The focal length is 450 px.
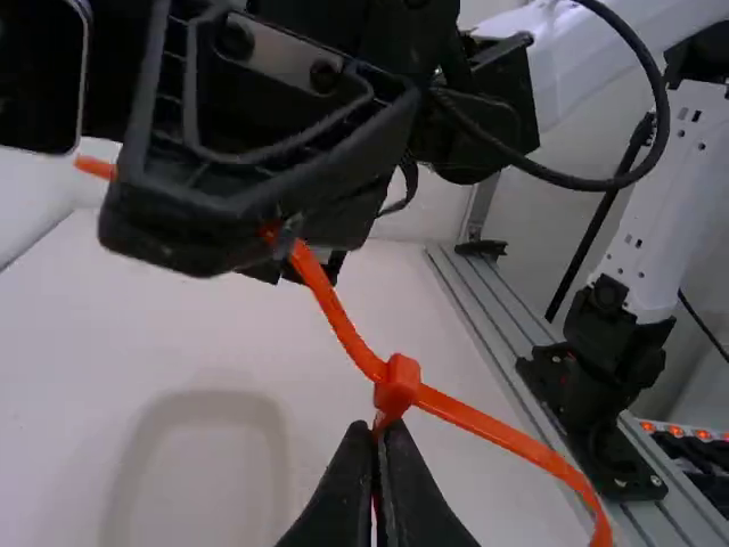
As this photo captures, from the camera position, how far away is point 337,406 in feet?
1.641

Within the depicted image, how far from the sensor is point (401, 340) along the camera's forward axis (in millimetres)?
640

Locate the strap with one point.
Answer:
(332,301)

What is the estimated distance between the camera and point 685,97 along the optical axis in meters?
0.335

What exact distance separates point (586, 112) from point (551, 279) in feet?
1.219

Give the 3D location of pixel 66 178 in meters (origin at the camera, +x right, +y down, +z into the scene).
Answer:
(-0.560, -0.181, 0.801)

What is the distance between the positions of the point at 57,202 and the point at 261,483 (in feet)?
2.214

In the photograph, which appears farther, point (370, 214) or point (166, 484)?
point (166, 484)

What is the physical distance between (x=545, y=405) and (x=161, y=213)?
535 millimetres

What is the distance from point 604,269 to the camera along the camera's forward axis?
0.412 m

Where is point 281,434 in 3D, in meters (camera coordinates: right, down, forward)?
(-0.093, 0.158, 0.448)

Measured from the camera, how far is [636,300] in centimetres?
38.8

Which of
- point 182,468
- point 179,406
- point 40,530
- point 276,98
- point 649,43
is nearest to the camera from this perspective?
point 276,98

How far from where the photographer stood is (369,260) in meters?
0.862

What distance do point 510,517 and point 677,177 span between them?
0.330 m

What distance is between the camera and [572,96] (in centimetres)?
24.1

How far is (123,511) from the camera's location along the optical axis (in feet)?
1.138

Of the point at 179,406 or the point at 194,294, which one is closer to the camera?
the point at 179,406
